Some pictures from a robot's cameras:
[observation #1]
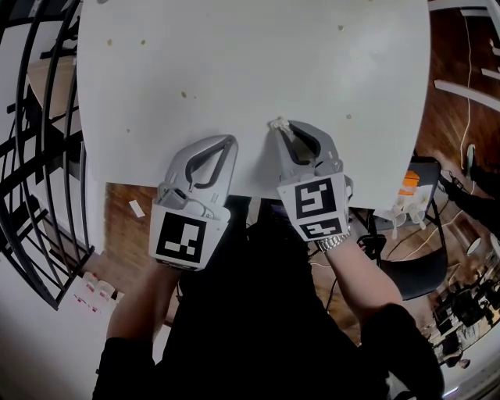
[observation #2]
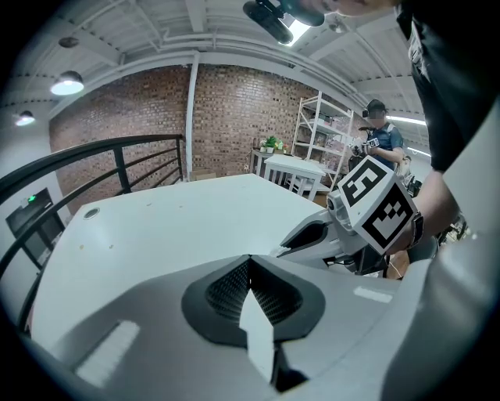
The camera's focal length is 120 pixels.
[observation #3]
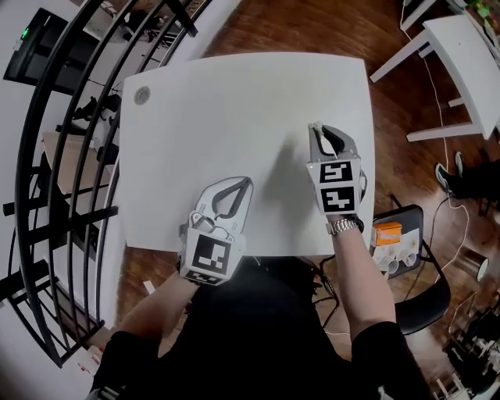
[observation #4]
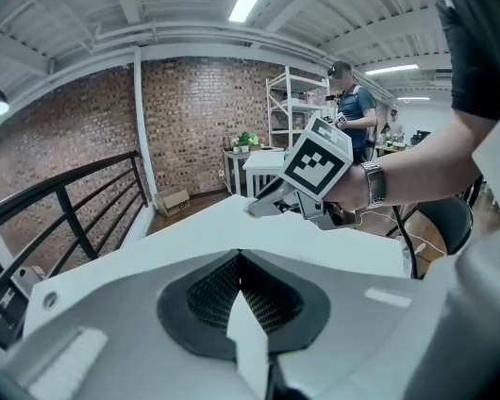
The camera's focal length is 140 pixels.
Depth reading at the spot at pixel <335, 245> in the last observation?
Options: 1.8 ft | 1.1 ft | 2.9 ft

1.1 ft

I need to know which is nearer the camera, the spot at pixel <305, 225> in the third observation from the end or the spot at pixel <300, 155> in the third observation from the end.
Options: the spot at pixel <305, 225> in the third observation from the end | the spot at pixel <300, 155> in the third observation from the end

the spot at pixel <305, 225> in the third observation from the end

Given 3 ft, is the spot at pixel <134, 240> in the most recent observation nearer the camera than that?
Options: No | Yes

No

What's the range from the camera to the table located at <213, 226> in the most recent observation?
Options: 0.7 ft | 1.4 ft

1.4 ft

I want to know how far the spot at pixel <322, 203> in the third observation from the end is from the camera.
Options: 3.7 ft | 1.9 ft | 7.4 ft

7.4 ft

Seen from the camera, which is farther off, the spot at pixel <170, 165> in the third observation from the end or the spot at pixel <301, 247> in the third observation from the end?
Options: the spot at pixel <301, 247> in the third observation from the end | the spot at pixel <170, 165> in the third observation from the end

the spot at pixel <170, 165> in the third observation from the end

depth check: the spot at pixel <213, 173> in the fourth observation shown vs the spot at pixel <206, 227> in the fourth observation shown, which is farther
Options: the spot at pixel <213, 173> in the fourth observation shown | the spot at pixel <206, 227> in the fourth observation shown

the spot at pixel <213, 173> in the fourth observation shown

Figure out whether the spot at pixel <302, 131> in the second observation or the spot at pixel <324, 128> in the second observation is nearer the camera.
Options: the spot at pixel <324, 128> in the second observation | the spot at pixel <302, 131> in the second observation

the spot at pixel <324, 128> in the second observation

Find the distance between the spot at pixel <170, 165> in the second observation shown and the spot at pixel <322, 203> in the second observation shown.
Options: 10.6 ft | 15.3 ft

10.6 ft

